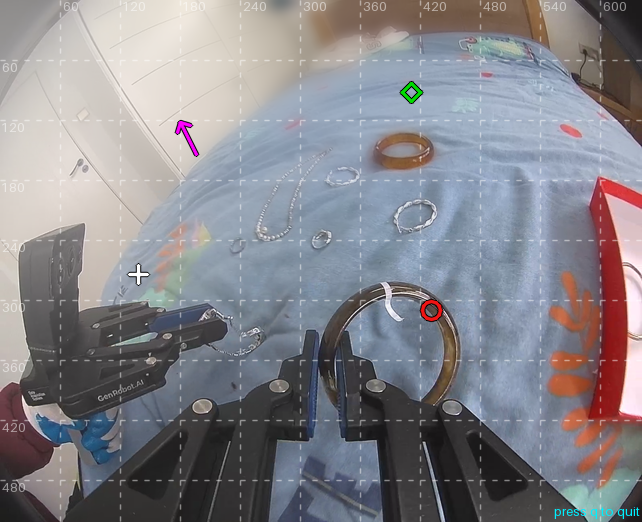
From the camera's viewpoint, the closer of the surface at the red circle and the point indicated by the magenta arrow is the surface at the red circle.
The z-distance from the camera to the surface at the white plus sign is 15.9in.
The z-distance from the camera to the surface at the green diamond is 15.5in.
